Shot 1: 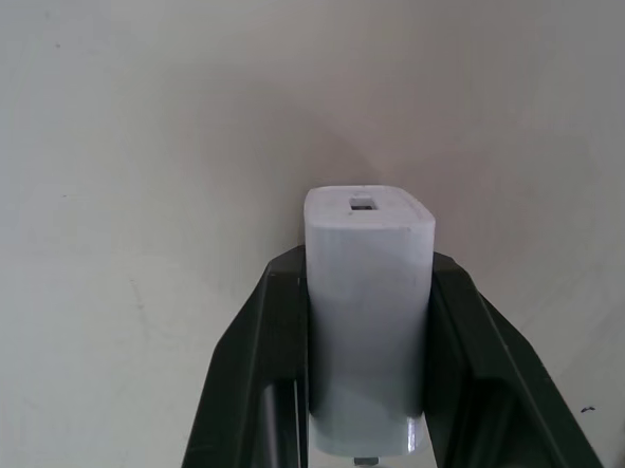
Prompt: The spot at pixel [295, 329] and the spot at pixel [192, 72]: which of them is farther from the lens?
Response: Between the spot at pixel [295, 329] and the spot at pixel [192, 72], the one lying at greater depth is the spot at pixel [192, 72].

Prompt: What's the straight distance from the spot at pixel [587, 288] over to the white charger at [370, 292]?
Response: The straight-line distance between the spot at pixel [587, 288] and the white charger at [370, 292] is 7.3 cm.

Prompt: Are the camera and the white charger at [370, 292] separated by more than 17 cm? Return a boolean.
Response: False

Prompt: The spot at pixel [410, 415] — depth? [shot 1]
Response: From where the picture was taken, the spot at pixel [410, 415] is about 7.6 cm away.

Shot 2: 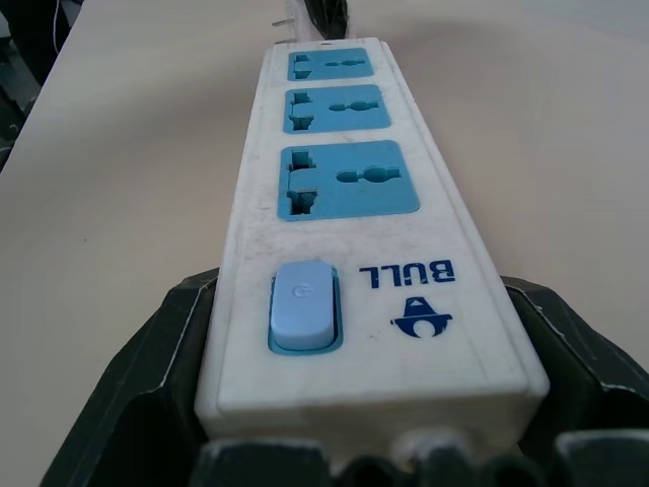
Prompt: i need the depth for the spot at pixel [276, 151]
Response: Looking through the camera, the spot at pixel [276, 151] is about 11.0 cm away.

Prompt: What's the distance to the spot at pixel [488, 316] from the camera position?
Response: Measured from the camera, the spot at pixel [488, 316] is 6.8 cm away.

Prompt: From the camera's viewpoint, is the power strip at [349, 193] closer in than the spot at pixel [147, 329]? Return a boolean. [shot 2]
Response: False

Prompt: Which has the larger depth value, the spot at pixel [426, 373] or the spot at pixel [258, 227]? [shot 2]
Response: Out of the spot at pixel [426, 373] and the spot at pixel [258, 227], the one further from the camera is the spot at pixel [258, 227].

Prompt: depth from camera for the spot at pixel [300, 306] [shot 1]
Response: Measured from the camera, the spot at pixel [300, 306] is 7.1 cm away.

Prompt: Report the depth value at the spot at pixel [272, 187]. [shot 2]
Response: Judging by eye, the spot at pixel [272, 187] is 9.8 cm from the camera.

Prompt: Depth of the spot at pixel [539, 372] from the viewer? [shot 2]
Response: Along the camera's viewing axis, the spot at pixel [539, 372] is 6.2 cm out.

